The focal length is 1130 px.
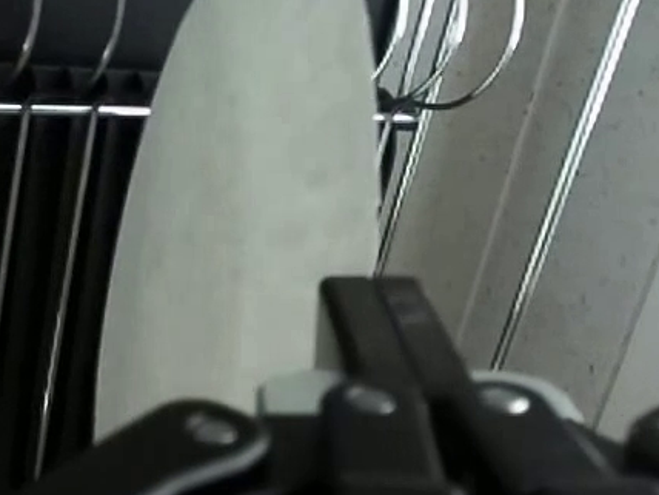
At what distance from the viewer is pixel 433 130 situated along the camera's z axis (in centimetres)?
59.6

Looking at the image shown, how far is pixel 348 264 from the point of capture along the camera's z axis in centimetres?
18.2

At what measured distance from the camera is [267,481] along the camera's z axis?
0.122 m

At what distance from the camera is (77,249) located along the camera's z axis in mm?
399

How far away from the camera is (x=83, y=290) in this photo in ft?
1.336

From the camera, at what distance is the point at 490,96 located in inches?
23.81

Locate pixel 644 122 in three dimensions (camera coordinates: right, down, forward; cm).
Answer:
(14.5, -5.9, 55.9)

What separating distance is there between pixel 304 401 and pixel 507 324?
0.475m

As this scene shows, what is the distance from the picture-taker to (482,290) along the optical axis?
0.657 meters

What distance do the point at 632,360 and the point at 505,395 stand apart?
1.504 feet

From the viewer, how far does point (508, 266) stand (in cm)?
64.1

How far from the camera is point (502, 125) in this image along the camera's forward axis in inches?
24.30

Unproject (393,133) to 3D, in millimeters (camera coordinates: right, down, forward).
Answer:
(24, -46, 460)

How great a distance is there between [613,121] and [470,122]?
0.072m

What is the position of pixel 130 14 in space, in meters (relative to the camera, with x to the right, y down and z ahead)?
(-0.069, -0.080, 0.382)
